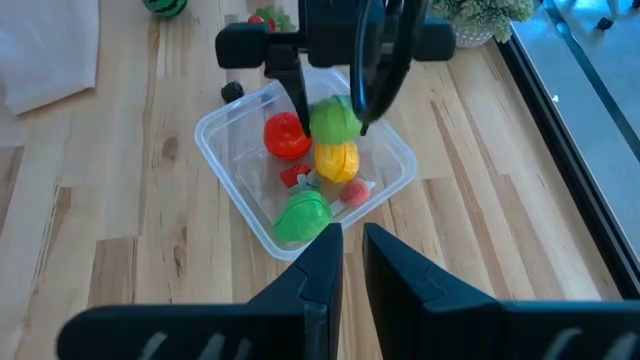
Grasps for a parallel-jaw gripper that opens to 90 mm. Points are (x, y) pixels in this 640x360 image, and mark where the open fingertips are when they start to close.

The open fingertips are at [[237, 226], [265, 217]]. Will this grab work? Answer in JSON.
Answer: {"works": true}

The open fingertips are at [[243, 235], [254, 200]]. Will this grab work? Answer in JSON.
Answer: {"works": false, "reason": "slips"}

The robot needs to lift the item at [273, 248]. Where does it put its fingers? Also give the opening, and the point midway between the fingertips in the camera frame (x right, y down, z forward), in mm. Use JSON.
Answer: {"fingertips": [[232, 226], [265, 209]], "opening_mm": 39, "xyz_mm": [-77, 39, 343]}

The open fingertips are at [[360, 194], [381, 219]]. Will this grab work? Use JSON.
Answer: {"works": true}

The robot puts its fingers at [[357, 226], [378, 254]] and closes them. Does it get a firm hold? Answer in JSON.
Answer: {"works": false, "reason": "finger_hits_object"}

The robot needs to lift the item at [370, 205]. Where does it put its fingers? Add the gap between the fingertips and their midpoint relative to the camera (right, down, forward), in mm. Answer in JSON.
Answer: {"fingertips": [[362, 195], [380, 217]], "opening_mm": 31, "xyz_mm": [54, 28, 361]}

